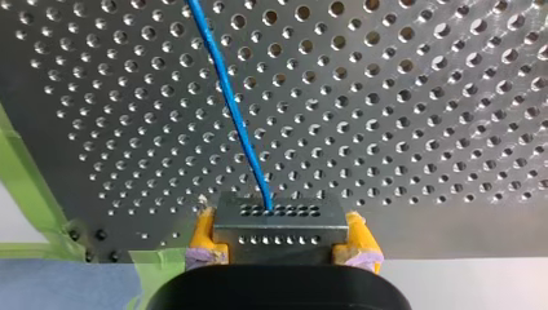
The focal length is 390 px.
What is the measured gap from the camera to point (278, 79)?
0.861ft

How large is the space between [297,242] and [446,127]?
0.189 m

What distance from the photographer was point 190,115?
0.927ft

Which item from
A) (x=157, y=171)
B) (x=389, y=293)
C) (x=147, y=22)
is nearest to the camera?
(x=389, y=293)

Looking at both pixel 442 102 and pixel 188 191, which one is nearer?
pixel 442 102

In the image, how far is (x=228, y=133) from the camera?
28.8cm

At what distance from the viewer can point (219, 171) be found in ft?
1.013

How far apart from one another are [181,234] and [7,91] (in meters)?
0.177

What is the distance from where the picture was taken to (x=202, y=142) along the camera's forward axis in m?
0.295

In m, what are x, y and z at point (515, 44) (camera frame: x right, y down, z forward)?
(0.140, -0.071, 0.228)

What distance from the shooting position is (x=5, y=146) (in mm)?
321

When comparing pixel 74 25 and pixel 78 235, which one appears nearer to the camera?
pixel 74 25

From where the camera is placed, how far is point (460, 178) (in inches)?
11.24

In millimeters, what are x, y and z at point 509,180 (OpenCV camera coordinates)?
(169, 10, 281)

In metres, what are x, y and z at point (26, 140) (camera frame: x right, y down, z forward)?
(-0.200, -0.021, 0.314)

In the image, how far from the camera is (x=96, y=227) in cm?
36.5

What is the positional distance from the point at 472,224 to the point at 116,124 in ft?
0.939

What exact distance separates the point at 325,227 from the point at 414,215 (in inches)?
8.61

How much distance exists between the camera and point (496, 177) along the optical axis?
281mm

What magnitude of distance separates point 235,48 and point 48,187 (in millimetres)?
218

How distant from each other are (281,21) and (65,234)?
29.0 cm

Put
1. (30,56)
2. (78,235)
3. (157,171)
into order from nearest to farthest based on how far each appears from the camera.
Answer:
(30,56), (157,171), (78,235)

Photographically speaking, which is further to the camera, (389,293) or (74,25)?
(74,25)
